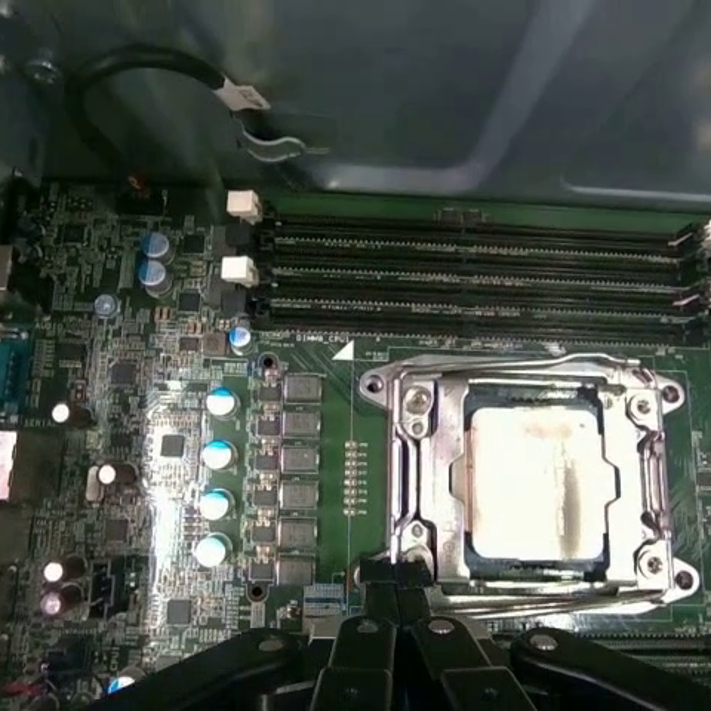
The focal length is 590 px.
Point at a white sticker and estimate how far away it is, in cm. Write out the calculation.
Position in the image: (236, 97)
Edges: (215, 90), (271, 106)
Span in the image = √((271 − 215)² + (106 − 90)²) = 58 px
True span ≈ 1.5 cm
Distance from the camera = focal length × true span ÷ span in the image = 590 × 1.5 ÷ 58 = 15.3 cm
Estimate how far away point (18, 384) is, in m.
0.173
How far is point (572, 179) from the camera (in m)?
0.187
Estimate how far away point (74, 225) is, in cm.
18.6
